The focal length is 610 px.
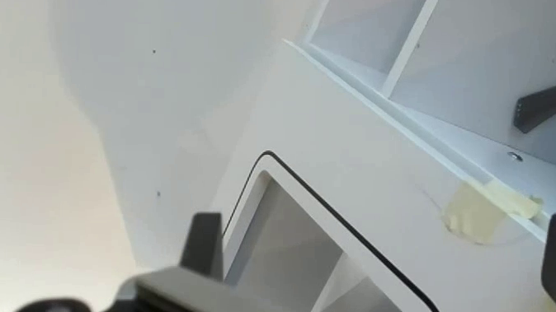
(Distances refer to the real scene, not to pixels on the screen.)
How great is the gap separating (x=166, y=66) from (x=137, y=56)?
22mm

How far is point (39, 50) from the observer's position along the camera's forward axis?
412 millimetres

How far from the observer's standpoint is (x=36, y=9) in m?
0.40

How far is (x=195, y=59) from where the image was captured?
44.4cm

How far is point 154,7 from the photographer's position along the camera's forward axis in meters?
0.42

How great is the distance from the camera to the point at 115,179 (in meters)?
0.47

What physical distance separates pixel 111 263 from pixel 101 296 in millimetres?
35

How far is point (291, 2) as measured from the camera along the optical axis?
442 mm

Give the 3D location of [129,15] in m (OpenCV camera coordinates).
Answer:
(-0.103, -0.098, 0.417)

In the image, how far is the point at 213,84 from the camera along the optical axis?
45.6 centimetres

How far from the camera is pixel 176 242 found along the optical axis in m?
0.51

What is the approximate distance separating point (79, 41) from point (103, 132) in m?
0.07

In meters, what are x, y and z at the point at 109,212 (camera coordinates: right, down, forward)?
(-0.135, 0.046, 0.483)

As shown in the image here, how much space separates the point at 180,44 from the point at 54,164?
131 mm

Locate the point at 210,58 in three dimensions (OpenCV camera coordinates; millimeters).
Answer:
(-50, -72, 447)

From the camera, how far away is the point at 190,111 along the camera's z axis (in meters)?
0.46

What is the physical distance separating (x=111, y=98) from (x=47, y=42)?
59 millimetres
